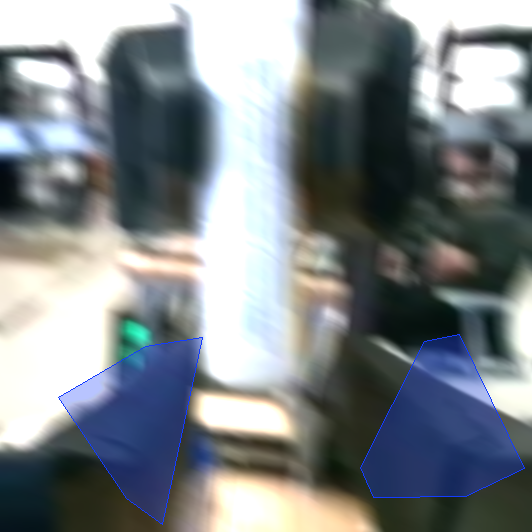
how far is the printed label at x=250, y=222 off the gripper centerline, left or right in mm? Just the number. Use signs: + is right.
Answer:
-6
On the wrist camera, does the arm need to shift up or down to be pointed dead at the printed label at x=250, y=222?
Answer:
up
